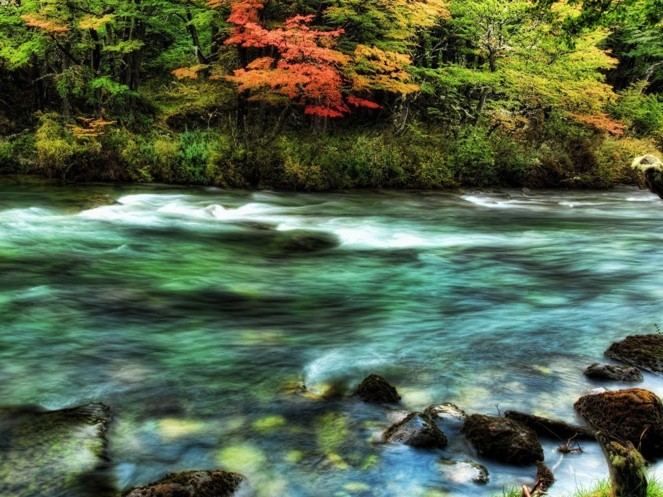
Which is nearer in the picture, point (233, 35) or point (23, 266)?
point (23, 266)

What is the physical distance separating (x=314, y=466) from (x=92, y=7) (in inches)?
596

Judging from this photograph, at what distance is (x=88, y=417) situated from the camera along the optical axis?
4.46m

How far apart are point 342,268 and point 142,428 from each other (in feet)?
18.9

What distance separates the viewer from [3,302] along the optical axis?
6.98m

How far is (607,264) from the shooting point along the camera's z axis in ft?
34.9

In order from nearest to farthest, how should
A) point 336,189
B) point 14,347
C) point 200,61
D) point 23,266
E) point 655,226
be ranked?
point 14,347, point 23,266, point 655,226, point 336,189, point 200,61

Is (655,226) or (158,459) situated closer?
(158,459)

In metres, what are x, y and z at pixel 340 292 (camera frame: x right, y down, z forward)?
(0.11, 0.62, 8.50)

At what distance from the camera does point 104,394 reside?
4.93 meters

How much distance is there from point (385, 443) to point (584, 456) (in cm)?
134

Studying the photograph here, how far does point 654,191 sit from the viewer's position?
656cm

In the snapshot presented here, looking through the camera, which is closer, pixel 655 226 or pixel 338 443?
pixel 338 443

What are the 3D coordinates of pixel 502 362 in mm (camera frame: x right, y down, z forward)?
(1654, 1108, 6097)

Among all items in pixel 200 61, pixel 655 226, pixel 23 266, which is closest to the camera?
pixel 23 266

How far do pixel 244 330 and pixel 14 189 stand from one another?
1003cm

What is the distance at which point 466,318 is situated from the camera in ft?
24.8

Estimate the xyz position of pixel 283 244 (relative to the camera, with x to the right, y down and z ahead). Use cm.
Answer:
(-94, -8, 1119)

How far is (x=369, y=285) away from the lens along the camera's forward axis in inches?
352

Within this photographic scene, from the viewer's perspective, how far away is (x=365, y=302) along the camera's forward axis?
26.6 ft

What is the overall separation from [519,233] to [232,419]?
32.3 ft

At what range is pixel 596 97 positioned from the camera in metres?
21.3

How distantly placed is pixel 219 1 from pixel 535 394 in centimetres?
1273
